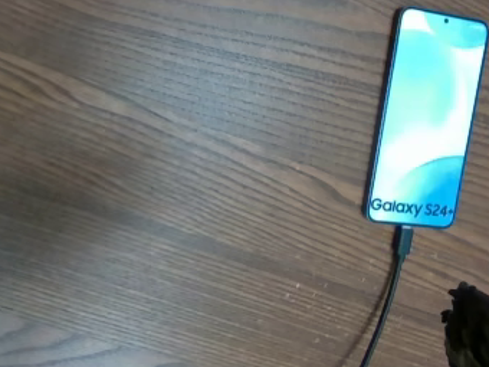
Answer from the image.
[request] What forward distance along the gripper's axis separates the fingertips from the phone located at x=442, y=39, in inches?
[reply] 10.5 inches
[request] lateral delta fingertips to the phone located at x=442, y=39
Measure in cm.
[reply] Right 17.7 centimeters
